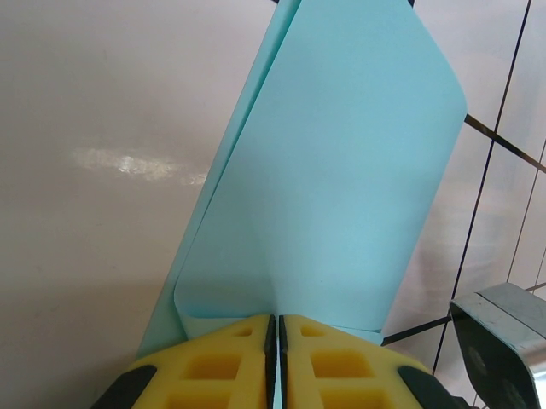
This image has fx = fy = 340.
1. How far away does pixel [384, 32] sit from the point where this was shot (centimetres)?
10.0 cm.
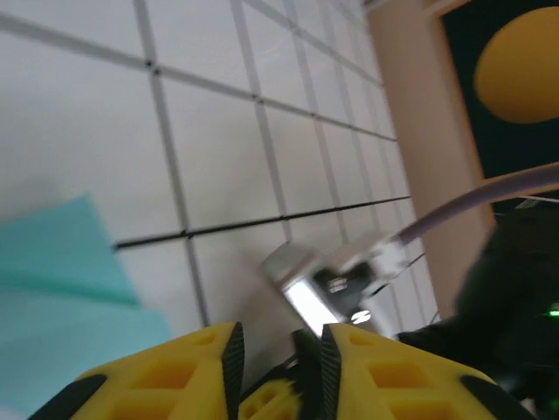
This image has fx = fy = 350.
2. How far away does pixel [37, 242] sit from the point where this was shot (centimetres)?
13.5 cm.
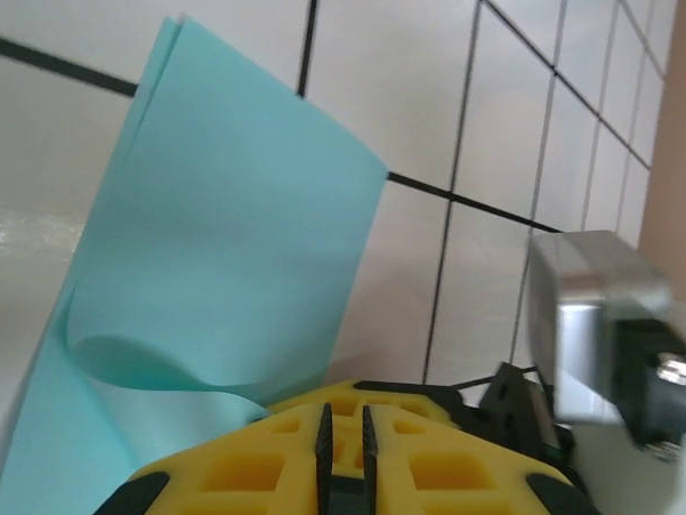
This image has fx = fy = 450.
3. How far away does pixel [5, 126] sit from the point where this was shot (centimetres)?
9.7 cm.
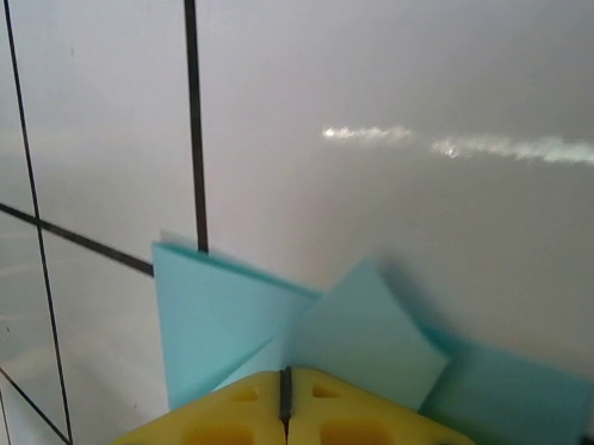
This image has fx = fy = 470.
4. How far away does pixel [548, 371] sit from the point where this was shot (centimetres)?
6.3 cm.
